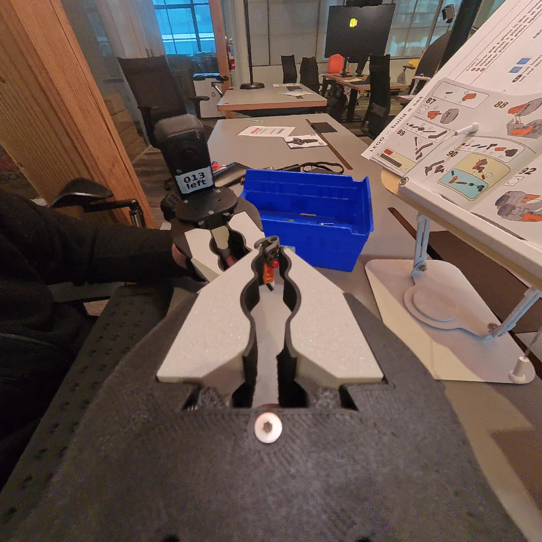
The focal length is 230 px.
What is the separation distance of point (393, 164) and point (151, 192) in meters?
2.677

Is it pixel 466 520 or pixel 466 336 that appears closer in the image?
pixel 466 520

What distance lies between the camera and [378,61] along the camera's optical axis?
202.3cm

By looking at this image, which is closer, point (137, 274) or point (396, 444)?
point (396, 444)

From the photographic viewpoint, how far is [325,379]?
2.56 inches

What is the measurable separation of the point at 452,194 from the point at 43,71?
0.707 meters

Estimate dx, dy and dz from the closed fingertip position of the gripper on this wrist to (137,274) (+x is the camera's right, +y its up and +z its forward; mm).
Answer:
(-227, -21, 233)

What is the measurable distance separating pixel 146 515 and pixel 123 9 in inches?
212.68

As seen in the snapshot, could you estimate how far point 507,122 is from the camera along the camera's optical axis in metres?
0.244

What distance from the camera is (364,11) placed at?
14.079 feet

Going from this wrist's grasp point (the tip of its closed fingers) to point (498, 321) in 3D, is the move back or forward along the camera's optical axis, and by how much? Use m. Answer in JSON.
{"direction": "forward", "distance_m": 0.187}

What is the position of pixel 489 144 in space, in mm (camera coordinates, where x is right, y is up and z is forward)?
(238, 139, 248)

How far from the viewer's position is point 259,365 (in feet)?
1.015

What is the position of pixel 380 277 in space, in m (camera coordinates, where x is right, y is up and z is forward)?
(0.198, -0.011, 0.413)

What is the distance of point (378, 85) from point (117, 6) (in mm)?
3790

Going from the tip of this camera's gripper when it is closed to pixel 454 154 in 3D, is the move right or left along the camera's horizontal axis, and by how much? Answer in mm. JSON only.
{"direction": "right", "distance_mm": 223}

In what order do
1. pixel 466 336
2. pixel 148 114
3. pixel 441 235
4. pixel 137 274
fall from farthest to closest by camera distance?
1. pixel 148 114
2. pixel 441 235
3. pixel 137 274
4. pixel 466 336

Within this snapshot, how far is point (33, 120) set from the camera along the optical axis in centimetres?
46.3

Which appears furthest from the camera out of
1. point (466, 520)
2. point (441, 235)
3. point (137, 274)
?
point (441, 235)

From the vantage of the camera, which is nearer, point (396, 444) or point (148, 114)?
point (396, 444)

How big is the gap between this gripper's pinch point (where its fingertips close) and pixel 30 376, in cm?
32.5

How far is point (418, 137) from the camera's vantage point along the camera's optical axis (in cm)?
32.2

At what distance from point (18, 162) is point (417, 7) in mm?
7600

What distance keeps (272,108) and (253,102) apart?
15.4cm

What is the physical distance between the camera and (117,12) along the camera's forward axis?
3.130 meters

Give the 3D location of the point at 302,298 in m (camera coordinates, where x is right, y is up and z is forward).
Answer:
(0.013, -0.011, 0.092)

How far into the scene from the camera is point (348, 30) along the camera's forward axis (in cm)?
445.5
